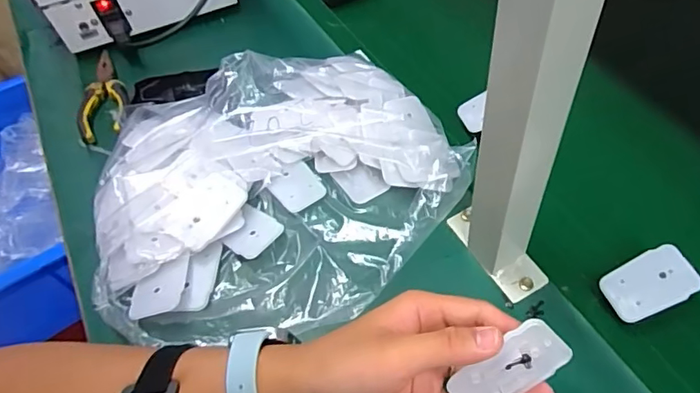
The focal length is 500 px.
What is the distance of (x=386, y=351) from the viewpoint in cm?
27.7

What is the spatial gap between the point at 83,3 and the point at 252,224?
368mm

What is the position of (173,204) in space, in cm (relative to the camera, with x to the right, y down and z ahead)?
(-15.0, 0.6, 45.6)

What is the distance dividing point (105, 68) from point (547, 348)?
0.589 m

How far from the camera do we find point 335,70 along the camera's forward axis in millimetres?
554

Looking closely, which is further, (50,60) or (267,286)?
(50,60)

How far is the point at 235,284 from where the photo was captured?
44.7 cm

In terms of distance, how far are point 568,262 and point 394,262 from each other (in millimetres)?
155

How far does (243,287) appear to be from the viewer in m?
0.443

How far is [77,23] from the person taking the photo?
2.091 feet

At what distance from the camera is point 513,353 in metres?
0.273

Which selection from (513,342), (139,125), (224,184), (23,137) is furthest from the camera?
(23,137)

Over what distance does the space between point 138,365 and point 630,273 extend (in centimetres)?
36.8

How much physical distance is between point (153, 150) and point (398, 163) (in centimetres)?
23.1

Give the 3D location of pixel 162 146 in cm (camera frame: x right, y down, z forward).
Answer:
(-17.5, -4.8, 50.3)

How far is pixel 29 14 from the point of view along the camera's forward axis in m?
0.717

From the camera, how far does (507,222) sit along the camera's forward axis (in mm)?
384

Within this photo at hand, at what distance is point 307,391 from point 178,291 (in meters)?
0.184

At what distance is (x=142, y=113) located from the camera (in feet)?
1.785

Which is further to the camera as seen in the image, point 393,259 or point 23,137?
point 23,137

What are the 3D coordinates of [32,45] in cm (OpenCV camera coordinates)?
(-40.8, -19.7, 70.7)

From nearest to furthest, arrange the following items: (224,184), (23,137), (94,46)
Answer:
1. (224,184)
2. (94,46)
3. (23,137)

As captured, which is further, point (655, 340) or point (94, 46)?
point (94, 46)
